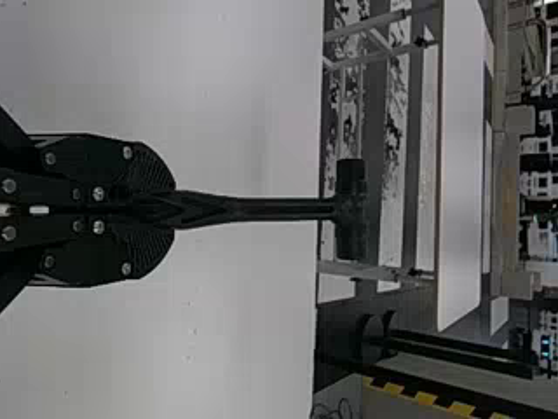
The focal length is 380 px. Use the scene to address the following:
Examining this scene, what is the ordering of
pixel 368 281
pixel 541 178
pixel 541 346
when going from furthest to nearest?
pixel 541 346
pixel 541 178
pixel 368 281

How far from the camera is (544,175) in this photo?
7740mm

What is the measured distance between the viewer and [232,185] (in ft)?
1.391

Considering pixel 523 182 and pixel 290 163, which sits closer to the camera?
pixel 290 163

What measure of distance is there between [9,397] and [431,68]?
3.787 metres

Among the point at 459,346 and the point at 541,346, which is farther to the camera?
the point at 541,346

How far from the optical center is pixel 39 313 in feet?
0.899

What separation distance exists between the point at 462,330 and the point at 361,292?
10.066ft

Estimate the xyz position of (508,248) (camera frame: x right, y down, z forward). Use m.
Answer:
(4.030, 0.690, 6.485)

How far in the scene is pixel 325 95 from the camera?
199.3cm

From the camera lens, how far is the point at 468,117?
1303mm

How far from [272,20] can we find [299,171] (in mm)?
195

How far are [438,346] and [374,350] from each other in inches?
22.73

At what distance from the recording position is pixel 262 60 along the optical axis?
0.459m

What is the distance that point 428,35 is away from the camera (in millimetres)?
3321

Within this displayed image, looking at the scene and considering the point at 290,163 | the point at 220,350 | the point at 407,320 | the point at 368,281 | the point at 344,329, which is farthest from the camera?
the point at 407,320

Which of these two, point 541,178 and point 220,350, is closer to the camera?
point 220,350

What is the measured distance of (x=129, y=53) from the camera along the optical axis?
0.327 m

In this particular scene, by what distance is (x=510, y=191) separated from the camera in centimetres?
651.5

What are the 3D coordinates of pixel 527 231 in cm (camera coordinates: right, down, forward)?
(534.3, 46.9, 791.2)

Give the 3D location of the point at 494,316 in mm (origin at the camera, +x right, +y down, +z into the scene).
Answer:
(3598, 1793, 6174)

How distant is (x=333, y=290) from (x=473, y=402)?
0.934 meters

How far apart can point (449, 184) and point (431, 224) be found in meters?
2.428
